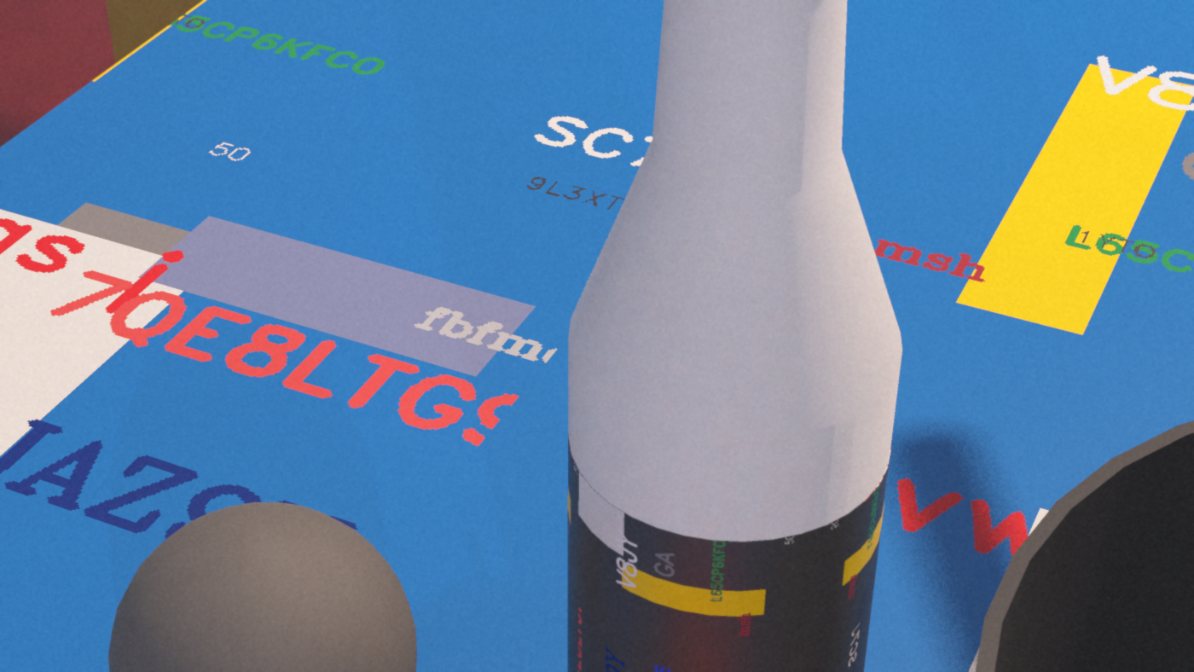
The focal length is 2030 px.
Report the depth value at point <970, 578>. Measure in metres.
0.518 meters
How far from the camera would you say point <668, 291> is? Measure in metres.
0.339 meters
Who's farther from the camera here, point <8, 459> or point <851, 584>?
Point <8, 459>
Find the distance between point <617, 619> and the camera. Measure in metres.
0.378 meters
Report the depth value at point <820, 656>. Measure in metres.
0.380 meters
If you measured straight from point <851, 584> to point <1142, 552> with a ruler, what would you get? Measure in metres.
0.061 meters
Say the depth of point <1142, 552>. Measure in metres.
0.393 meters
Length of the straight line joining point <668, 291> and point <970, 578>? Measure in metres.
0.208 meters
